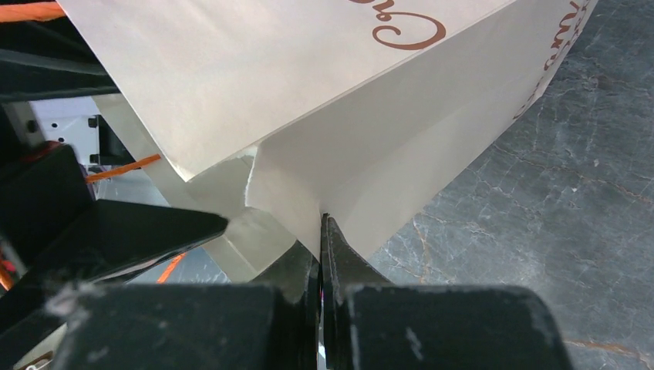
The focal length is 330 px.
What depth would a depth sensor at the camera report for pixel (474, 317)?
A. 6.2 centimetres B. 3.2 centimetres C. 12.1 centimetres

B

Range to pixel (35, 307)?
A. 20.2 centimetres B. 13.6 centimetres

B

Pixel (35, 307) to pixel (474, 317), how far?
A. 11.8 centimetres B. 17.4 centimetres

B

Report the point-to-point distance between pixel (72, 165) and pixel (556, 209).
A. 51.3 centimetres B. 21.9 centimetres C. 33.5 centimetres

C

